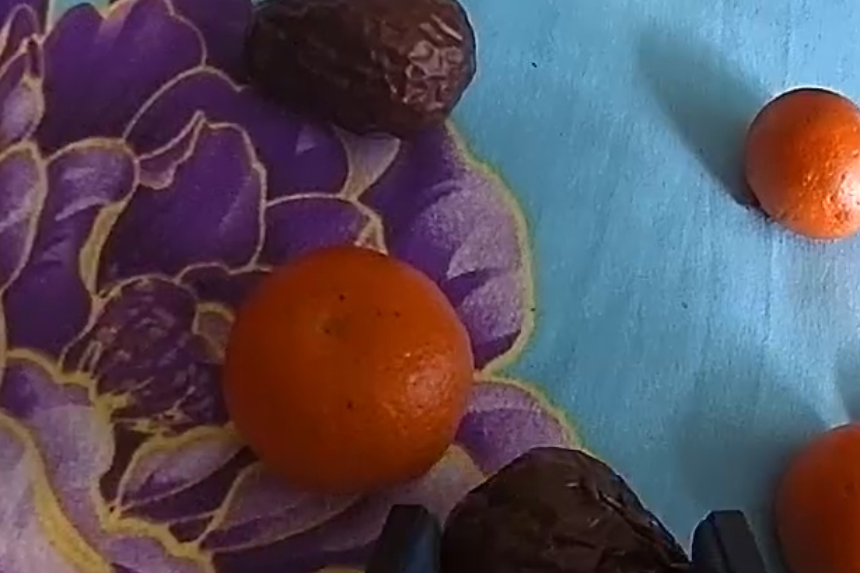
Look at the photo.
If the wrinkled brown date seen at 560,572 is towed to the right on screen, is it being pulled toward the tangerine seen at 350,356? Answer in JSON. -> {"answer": "no"}
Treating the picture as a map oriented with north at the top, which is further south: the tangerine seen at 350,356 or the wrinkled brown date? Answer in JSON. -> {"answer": "the wrinkled brown date"}
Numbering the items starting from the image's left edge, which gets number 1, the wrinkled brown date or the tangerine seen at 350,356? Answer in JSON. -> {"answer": "the tangerine"}
